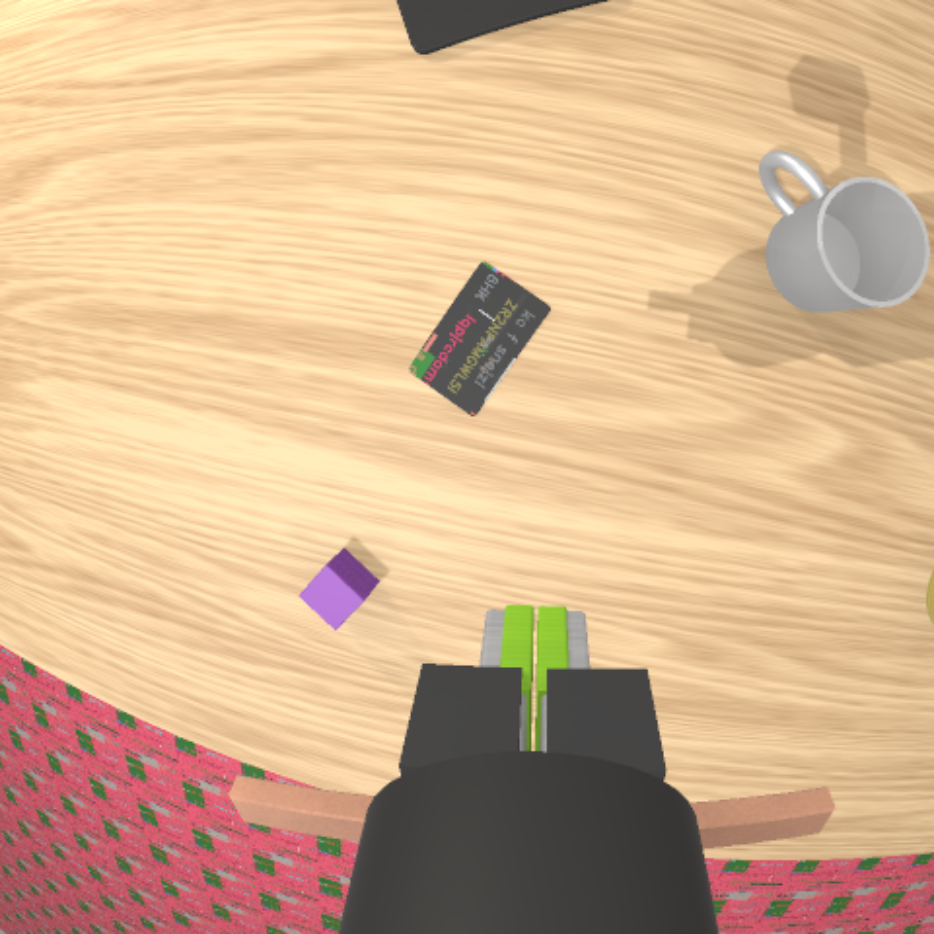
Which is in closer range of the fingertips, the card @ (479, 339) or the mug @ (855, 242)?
card
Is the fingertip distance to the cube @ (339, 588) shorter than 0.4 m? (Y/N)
Y
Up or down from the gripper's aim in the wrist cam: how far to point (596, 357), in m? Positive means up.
0.007
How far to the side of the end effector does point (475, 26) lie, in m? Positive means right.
-0.043
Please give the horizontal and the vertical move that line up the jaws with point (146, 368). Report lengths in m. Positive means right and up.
-0.303, 0.006
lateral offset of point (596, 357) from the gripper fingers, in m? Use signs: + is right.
0.035
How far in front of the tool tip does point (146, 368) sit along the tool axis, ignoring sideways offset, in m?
0.270
